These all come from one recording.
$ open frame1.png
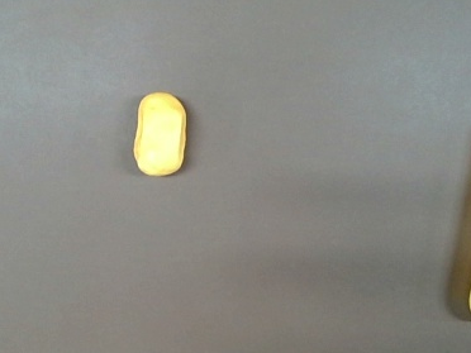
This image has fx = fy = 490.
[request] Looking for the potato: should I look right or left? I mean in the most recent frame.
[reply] left
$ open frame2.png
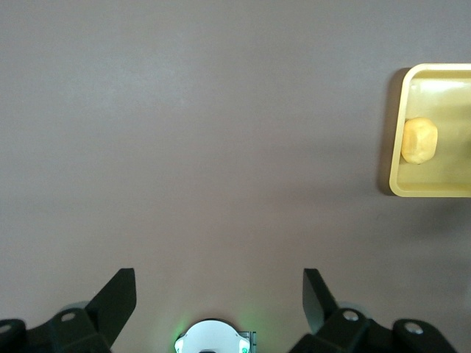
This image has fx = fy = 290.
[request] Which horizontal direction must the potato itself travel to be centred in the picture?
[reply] left
